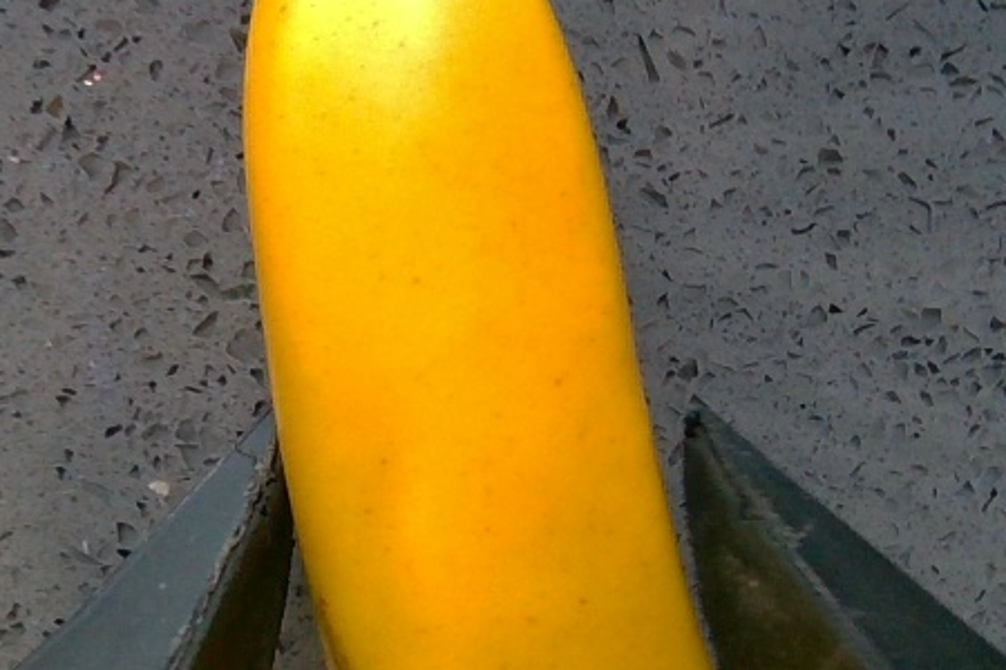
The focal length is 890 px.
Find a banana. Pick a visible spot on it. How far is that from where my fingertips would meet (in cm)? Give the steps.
Where the fingertips would meet: at (487, 435), depth ≈ 10.0 cm
Banana: at (475, 472), depth ≈ 7.2 cm
Forward = object depth - fingertip depth = 7.2 - 10.0 = -2.8 cm
Right of the fingertips ≈ -0.3 cm
Down from the fingertips ≈ -0.3 cm
Total distance = sqrt(forward^2 + right^2 + down^2) = sqrt((-2.8)^2 + (-0.3)^2 + (-0.3)^2) = 2.8 cm
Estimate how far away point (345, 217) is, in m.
0.076
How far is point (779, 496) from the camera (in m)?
0.082
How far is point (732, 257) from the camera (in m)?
0.116
